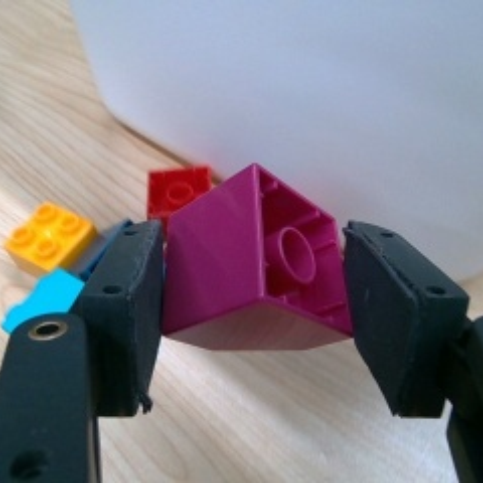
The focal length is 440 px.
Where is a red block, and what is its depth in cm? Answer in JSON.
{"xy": [180, 188], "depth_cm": 21.8}
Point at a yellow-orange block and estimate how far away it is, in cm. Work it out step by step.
Position in the image: (49, 236)
Endpoints: (27, 262), (75, 214)
Apparent span = sqrt((75 - 27)^2 + (262 - 214)^2) = 68 px
Actual span ≈ 3.1 cm
Distance from the camera = focal length * actual span / apparent span = 440 * 3.1 / 68 = 20.1 cm
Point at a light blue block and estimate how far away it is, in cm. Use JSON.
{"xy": [43, 298], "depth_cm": 17.1}
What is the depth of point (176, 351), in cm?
18.7
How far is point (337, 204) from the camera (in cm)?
18.1
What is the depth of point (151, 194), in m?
0.214
